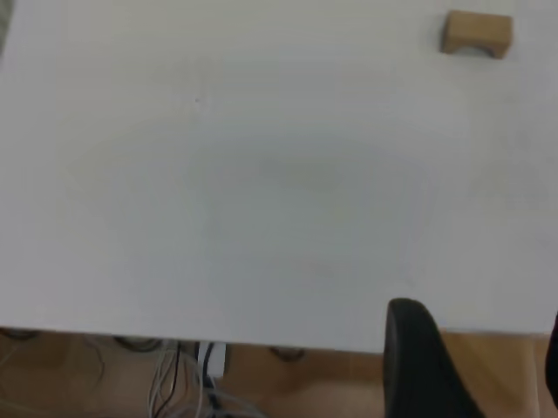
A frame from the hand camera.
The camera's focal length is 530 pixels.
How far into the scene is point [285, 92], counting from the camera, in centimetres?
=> Approximately 53.9 cm
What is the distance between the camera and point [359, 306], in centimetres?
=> Approximately 46.7 cm
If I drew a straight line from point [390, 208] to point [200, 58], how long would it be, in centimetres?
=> Approximately 24.9 cm
